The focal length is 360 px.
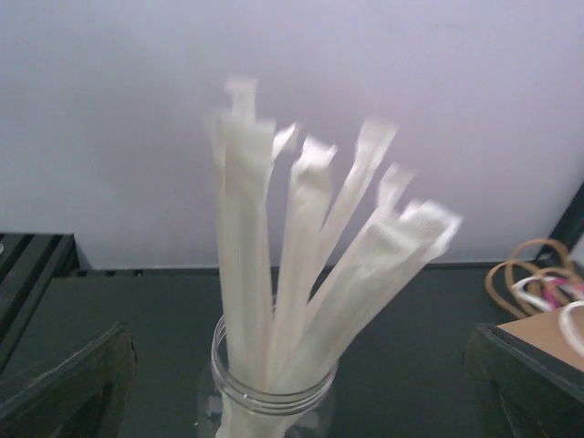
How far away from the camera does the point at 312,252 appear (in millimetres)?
145

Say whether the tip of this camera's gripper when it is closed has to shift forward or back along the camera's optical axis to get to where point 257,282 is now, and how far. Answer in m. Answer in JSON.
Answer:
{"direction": "forward", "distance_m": 0.036}

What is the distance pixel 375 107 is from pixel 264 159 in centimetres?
34.0

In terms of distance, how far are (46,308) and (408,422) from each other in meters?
0.329

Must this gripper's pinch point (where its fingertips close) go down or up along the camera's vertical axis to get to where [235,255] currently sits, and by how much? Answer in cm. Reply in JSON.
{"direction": "up", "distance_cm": 2.1}

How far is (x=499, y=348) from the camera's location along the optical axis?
78 millimetres

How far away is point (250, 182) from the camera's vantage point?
0.112m

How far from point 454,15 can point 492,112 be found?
5.32 inches

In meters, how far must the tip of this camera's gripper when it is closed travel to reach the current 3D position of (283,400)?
0.070

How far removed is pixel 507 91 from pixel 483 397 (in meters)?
0.462

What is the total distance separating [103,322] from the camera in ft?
1.052

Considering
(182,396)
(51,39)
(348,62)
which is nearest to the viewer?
(182,396)

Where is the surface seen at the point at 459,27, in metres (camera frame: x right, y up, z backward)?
(0.186, 0.209, -0.383)

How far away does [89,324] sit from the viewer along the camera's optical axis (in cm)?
31.7

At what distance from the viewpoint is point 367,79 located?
39.3 centimetres

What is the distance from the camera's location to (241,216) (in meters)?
0.118

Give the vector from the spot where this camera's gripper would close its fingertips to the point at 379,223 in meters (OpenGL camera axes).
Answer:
(0.026, 0.032, -0.016)

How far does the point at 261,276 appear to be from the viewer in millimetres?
131

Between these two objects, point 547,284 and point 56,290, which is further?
point 547,284

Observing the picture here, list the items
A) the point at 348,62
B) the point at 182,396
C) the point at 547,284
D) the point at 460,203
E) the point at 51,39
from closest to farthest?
the point at 182,396, the point at 51,39, the point at 348,62, the point at 547,284, the point at 460,203

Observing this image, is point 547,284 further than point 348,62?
Yes

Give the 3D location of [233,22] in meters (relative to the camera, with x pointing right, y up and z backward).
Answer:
(-0.053, 0.189, -0.339)

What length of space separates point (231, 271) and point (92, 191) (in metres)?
0.338

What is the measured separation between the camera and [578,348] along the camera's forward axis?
342 mm

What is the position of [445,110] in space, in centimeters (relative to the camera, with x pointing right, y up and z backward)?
(19.2, 13.3, -43.2)

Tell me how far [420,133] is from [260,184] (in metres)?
0.384

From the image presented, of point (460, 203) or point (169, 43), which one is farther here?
point (460, 203)
